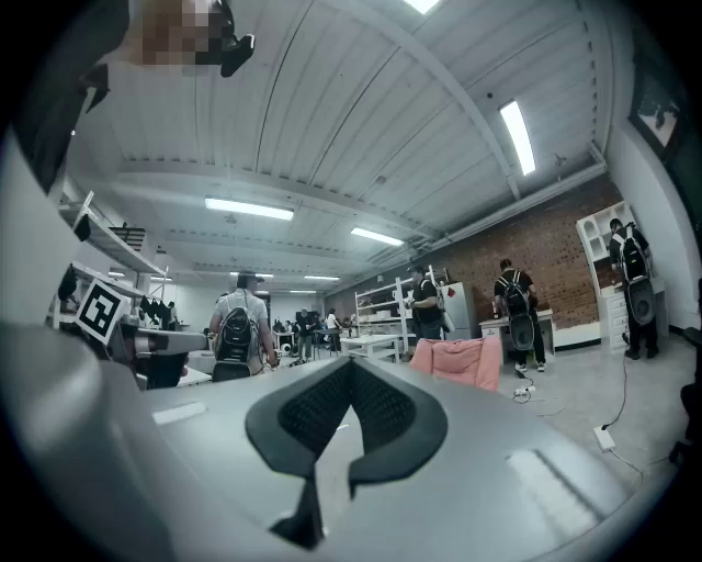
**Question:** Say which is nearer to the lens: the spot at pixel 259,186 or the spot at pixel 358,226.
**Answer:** spot at pixel 259,186

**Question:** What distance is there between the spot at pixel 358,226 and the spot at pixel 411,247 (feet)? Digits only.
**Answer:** 5.8

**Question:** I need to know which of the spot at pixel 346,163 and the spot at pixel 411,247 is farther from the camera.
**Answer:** spot at pixel 411,247

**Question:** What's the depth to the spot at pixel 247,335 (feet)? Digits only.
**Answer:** 3.9

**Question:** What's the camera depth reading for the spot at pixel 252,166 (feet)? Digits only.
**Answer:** 5.1

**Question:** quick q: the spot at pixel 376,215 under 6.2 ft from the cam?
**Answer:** Nope

